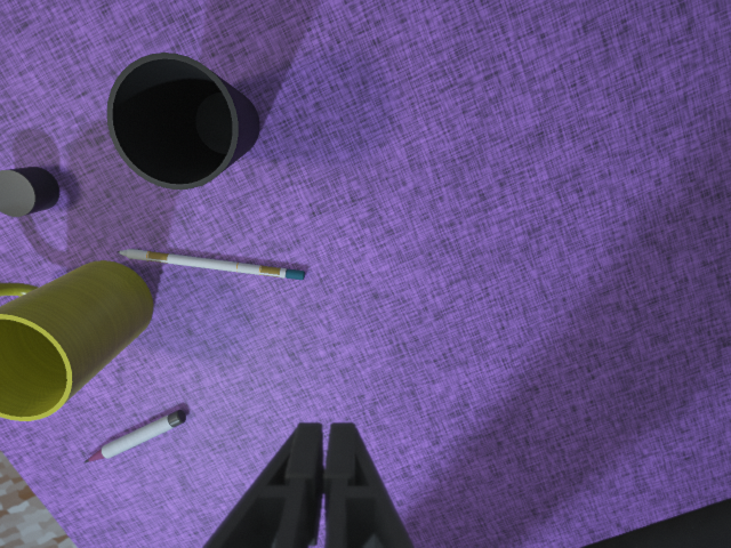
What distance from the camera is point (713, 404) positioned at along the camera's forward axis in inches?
16.65

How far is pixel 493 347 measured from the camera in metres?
0.409

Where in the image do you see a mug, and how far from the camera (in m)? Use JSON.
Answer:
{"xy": [75, 325], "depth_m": 0.304}

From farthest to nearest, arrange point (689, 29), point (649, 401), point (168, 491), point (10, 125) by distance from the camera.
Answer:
point (168, 491) → point (649, 401) → point (10, 125) → point (689, 29)

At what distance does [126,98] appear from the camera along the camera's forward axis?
0.265 m

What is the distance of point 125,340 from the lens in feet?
1.174

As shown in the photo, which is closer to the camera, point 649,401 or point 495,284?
point 495,284

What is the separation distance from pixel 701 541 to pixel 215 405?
465mm

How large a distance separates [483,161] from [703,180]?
0.545 feet

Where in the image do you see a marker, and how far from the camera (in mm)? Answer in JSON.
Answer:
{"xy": [139, 435], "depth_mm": 423}

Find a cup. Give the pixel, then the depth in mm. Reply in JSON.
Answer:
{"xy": [178, 121], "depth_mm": 329}

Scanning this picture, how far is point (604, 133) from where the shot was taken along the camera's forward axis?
35.7cm

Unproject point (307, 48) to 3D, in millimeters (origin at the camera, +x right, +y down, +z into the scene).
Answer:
(-40, -158, 342)

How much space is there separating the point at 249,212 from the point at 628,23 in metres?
0.301

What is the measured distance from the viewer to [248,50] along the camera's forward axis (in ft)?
1.125

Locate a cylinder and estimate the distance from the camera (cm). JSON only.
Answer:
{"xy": [26, 191], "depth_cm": 34.4}

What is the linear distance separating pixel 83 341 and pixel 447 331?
0.863 ft

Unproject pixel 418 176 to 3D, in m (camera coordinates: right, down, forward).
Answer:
(0.040, -0.074, 0.368)

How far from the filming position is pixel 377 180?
14.52 inches

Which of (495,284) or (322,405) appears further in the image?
(322,405)

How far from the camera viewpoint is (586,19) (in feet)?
1.101

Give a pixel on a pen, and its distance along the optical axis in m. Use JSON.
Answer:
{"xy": [213, 264], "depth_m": 0.381}
